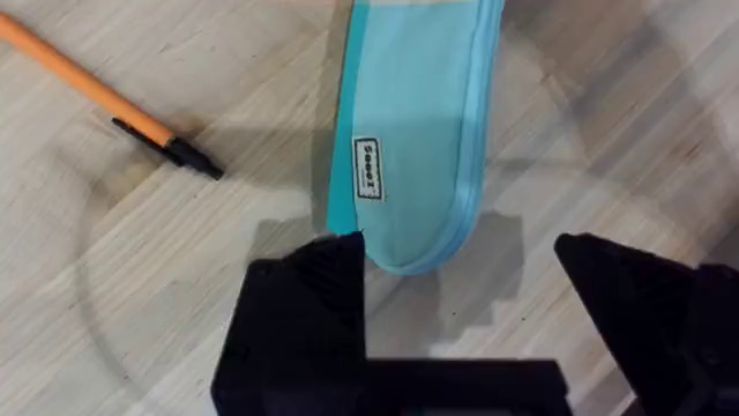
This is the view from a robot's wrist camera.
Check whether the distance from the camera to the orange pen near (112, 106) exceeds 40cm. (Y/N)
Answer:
N
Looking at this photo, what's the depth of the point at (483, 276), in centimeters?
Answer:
Around 29.4cm
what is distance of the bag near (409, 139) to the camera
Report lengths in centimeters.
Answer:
Around 20.3cm
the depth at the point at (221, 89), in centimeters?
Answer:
Around 24.9cm
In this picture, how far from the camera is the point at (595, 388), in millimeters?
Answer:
Around 320mm
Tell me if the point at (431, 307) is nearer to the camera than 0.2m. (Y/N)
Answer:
N
